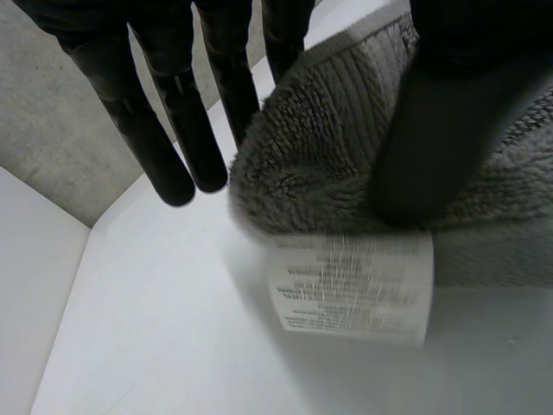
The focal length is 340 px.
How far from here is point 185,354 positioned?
0.714ft

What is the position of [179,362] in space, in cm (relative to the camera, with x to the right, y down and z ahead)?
(-6.3, 9.8, 21.6)

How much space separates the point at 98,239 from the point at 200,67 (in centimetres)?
36.4

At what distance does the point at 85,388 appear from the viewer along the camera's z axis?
266 millimetres

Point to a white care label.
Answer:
(350, 286)

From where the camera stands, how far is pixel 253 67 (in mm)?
683

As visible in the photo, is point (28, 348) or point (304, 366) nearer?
point (304, 366)

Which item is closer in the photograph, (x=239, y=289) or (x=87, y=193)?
(x=239, y=289)

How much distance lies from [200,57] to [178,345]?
1.859 feet

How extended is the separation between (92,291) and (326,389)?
35.1 centimetres

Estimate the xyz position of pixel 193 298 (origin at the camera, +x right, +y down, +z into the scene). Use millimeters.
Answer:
(-64, 67, 257)

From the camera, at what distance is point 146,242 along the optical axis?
1.310 ft

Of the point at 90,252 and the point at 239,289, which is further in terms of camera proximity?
the point at 90,252

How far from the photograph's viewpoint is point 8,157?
1.898ft

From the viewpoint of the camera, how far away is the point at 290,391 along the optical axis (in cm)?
15.4

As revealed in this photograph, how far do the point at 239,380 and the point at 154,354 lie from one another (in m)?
0.094

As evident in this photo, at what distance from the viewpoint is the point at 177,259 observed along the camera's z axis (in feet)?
1.040

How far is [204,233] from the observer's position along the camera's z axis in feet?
1.053
